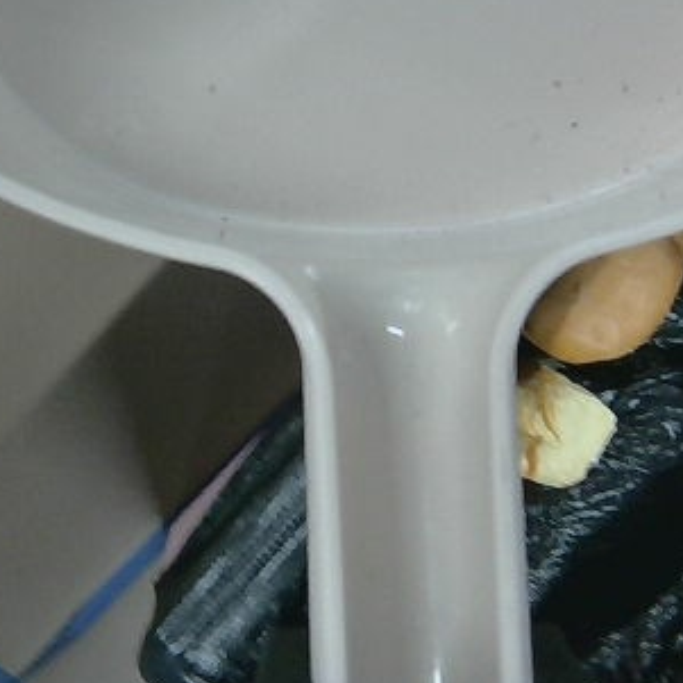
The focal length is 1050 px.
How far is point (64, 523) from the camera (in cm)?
46.8
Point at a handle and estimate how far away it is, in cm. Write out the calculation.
Position in the image: (416, 523)
Edge pixels: (312, 566), (523, 558)
Apparent span = sqrt((523 - 312)**2 + (566 - 558)**2) = 211 px
True span ~ 2.8 cm
Depth = focal length * true span / apparent span = 1050 * 2.8 / 211 = 13.9 cm
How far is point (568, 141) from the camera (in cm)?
19.7
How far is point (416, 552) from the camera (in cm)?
14.4
